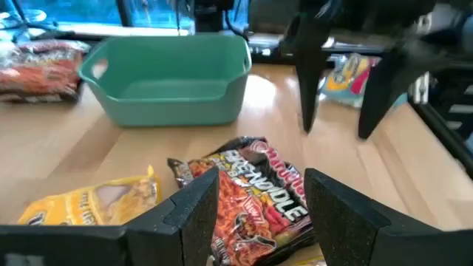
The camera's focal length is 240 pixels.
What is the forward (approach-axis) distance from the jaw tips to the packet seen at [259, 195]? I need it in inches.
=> 3.4in
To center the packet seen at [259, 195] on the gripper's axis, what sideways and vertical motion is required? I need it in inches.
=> right by 0.3in and down by 2.7in
